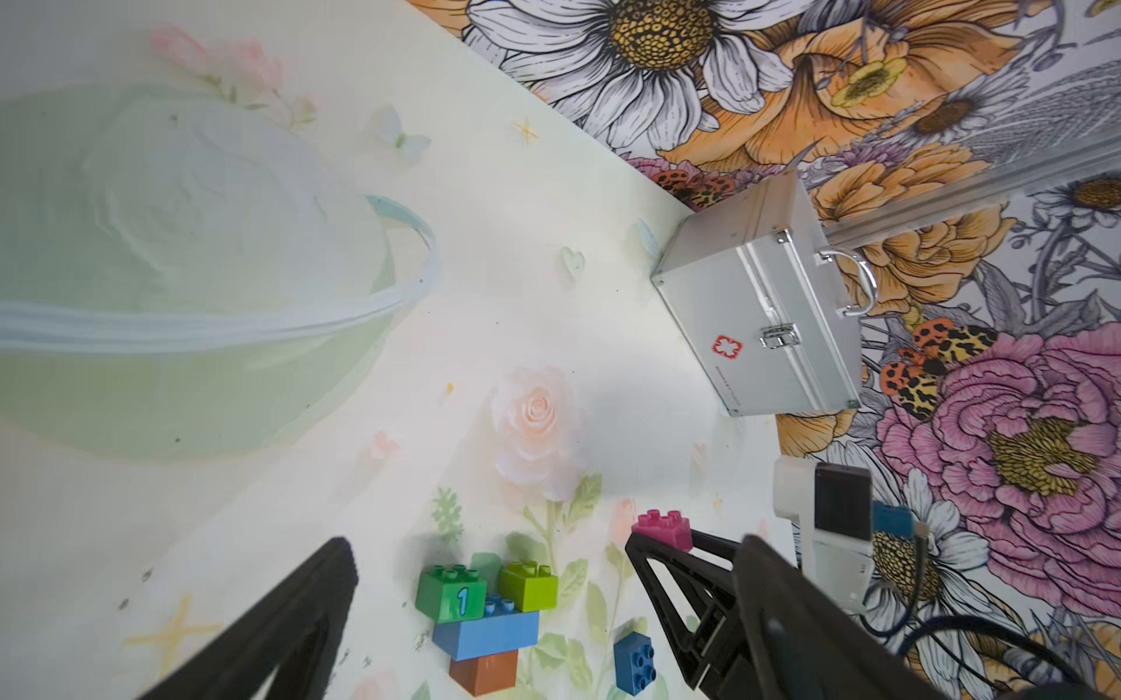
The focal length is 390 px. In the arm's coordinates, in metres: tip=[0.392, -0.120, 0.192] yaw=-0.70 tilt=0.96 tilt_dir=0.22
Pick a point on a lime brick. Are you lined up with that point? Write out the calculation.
Lime brick: at (527, 581)
Spot straight below the gripper: (339, 489)
Gap right in the picture ≈ 0.120 m
Gap up in the picture ≈ -0.064 m
Picture right, in the arm's axes = (cos(yaw), sin(yaw)) = (cos(-0.70), sin(-0.70)) = (0.765, -0.644)
Picture up, in the arm's axes = (-sin(yaw), cos(yaw)) = (0.644, 0.765)
Move = gap right · picture right + gap up · picture up = 0.120 · (0.765, -0.644) + (-0.064) · (0.644, 0.765) = (0.051, -0.126) m
Goal = tip + move = (0.392, -0.120) + (0.051, -0.126) = (0.443, -0.246) m
Length of the move = √(0.051² + (-0.126)²) = 0.136 m
Lined up (within 0.02 m)? 0.136 ≥ 0.02, so no
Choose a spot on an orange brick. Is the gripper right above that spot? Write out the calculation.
Orange brick: at (484, 674)
Spot straight below the gripper: (339, 489)
Gap right in the picture ≈ 0.087 m
Gap up in the picture ≈ -0.106 m
Picture right, in the arm's axes = (cos(yaw), sin(yaw)) = (cos(-0.70), sin(-0.70)) = (0.765, -0.644)
Picture up, in the arm's axes = (-sin(yaw), cos(yaw)) = (0.644, 0.765)
Move = gap right · picture right + gap up · picture up = 0.087 · (0.765, -0.644) + (-0.106) · (0.644, 0.765) = (-0.002, -0.137) m
Goal = tip + move = (0.392, -0.120) + (-0.002, -0.137) = (0.390, -0.257) m
Length of the move = √((-0.002)² + (-0.137)²) = 0.137 m
Lined up (within 0.02 m)? 0.137 ≥ 0.02, so no
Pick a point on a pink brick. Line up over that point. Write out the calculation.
Pink brick: at (667, 528)
Spot straight below the gripper: (339, 489)
Gap right in the picture ≈ 0.193 m
Gap up in the picture ≈ -0.031 m
Picture right, in the arm's axes = (cos(yaw), sin(yaw)) = (cos(-0.70), sin(-0.70)) = (0.765, -0.644)
Picture up, in the arm's axes = (-sin(yaw), cos(yaw)) = (0.644, 0.765)
Move = gap right · picture right + gap up · picture up = 0.193 · (0.765, -0.644) + (-0.031) · (0.644, 0.765) = (0.128, -0.148) m
Goal = tip + move = (0.392, -0.120) + (0.128, -0.148) = (0.520, -0.268) m
Length of the move = √(0.128² + (-0.148)²) = 0.196 m
Lined up to begin with (within 0.02 m)? 0.196 ≥ 0.02, so no
